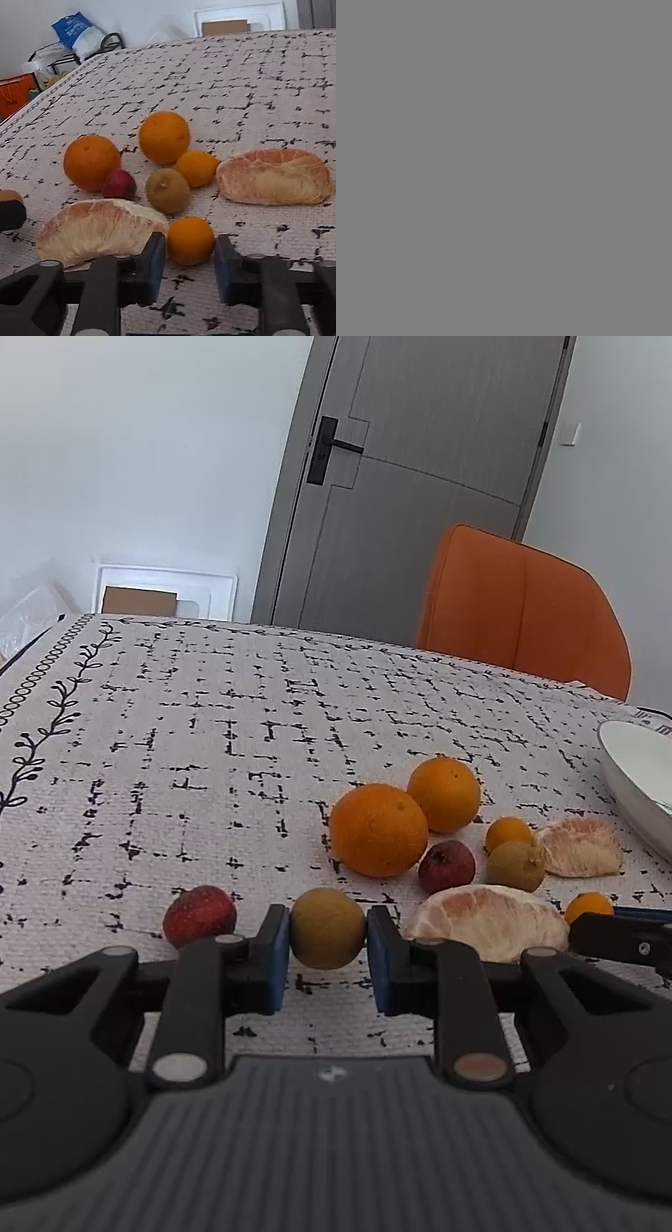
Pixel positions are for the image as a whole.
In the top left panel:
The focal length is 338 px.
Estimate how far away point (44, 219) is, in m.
0.225
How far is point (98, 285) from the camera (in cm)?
7.6
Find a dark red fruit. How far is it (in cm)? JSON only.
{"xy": [119, 184], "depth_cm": 20.8}
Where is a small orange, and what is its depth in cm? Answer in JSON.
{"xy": [190, 239], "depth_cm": 15.8}
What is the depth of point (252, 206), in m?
0.195
